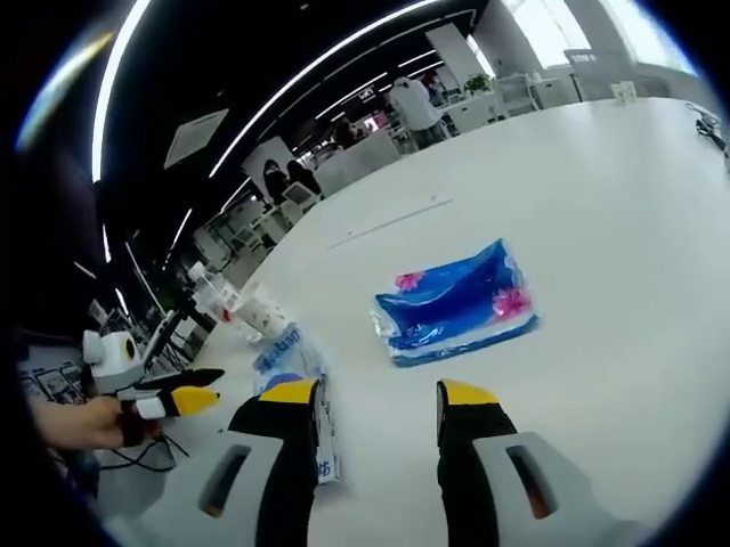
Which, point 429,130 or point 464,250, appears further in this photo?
point 429,130

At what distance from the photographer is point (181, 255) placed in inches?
163.07

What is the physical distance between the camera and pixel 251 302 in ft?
1.047

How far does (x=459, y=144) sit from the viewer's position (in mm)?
665

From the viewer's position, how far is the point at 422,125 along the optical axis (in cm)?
220.1

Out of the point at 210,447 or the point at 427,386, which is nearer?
the point at 210,447

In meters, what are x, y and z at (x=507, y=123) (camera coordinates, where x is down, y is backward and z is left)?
(-0.530, -0.610, -0.450)

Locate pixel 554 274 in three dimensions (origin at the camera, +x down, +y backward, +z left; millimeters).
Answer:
(-3, -171, -160)

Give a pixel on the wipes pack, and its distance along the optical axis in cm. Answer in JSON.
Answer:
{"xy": [286, 354], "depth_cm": 28.4}

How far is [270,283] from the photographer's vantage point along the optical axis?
0.601 m

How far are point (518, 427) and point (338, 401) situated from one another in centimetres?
15.9

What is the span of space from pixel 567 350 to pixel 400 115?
2799mm

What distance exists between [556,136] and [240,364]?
2.677 ft

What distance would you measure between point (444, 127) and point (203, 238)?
5.201 m

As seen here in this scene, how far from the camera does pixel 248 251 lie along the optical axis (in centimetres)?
447.0

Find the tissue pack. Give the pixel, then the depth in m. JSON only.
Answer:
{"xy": [456, 305], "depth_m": 0.203}

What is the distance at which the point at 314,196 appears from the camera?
2.941 meters

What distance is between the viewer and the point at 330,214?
31.45 inches

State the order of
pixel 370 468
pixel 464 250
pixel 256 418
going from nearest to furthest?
pixel 256 418, pixel 370 468, pixel 464 250
